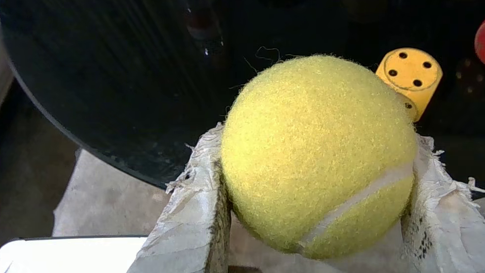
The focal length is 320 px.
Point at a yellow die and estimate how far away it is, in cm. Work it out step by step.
Position in the image: (410, 70)
Edge pixels: (392, 50), (431, 98)
Apparent span = sqrt((431 - 392)**2 + (98 - 50)**2) = 62 px
Physical span ~ 5.2 cm
Distance from the camera = focal length * physical span / apparent span = 320 * 5.2 / 62 = 26.8 cm
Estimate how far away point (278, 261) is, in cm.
67.9
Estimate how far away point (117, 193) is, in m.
0.77
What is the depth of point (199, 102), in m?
0.33
